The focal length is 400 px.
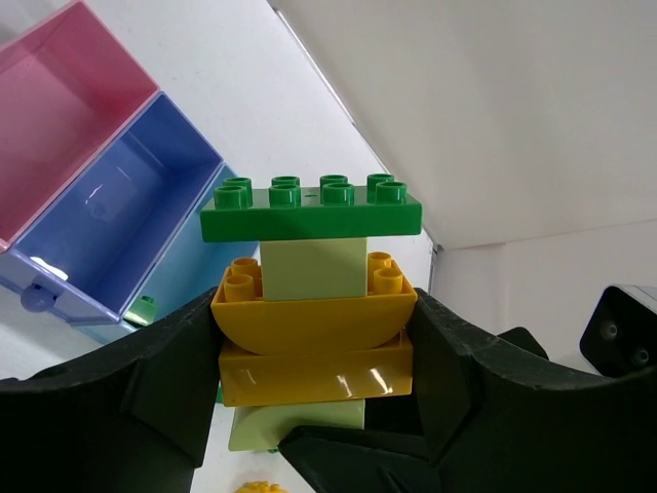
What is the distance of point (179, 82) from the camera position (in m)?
0.416

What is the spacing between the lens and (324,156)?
62.0 cm

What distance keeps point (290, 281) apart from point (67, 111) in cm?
30.6

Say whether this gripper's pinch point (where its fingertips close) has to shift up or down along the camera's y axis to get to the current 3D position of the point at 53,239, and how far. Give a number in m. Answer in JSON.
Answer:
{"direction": "up", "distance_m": 0.026}

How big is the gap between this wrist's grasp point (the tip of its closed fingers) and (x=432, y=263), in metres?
0.840

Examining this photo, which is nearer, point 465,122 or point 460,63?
point 460,63

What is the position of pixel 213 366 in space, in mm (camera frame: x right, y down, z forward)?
(-37, 36, 126)

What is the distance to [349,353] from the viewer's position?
0.419ft

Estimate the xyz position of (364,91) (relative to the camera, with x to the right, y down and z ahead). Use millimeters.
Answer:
(57, -275, 687)

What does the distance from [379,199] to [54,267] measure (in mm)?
285

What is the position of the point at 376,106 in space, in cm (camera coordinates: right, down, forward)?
(7.9, -25.7, 70.7)

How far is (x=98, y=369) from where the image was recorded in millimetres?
76

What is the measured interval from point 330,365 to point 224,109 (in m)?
0.408

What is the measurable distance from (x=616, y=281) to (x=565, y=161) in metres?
0.251

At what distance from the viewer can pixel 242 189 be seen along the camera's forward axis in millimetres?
114

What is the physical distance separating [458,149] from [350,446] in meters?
0.700

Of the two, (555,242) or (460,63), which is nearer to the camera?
(460,63)

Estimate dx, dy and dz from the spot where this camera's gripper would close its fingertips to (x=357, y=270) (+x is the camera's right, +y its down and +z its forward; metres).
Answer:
(0.014, -0.011, -0.029)

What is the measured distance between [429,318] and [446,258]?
0.930 meters

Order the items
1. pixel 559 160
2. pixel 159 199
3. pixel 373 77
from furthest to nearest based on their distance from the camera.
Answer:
1. pixel 559 160
2. pixel 373 77
3. pixel 159 199

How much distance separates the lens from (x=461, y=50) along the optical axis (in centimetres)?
59.0

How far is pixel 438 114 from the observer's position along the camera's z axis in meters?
0.691

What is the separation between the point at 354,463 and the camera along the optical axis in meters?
0.137

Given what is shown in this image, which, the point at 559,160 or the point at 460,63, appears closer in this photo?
the point at 460,63

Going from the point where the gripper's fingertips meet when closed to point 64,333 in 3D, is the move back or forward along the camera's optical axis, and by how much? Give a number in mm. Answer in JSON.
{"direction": "forward", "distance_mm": 149}

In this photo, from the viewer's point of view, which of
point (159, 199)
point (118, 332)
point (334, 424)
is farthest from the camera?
point (159, 199)

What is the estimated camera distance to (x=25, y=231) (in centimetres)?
22.7
